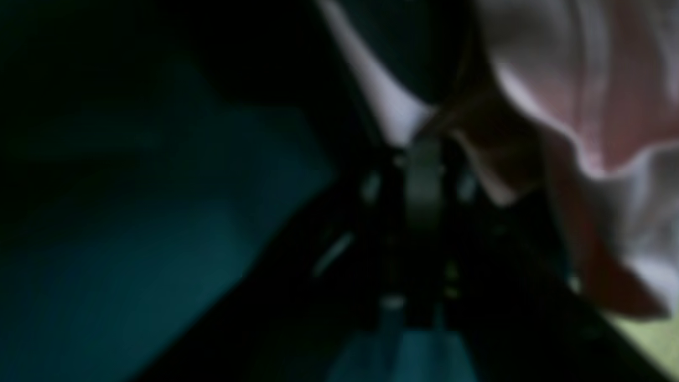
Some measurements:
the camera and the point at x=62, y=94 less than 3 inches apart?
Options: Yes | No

No

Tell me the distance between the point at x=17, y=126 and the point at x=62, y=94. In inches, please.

0.4 inches

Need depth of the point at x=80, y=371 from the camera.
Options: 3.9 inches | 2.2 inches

3.9 inches

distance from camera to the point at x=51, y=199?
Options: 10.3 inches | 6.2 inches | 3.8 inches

3.8 inches

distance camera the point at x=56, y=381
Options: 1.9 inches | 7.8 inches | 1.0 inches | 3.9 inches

3.9 inches

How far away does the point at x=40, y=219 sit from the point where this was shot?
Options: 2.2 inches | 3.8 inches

3.8 inches

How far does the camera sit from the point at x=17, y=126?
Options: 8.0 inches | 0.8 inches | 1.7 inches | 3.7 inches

3.7 inches

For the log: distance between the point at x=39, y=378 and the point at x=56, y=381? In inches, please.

0.1 inches

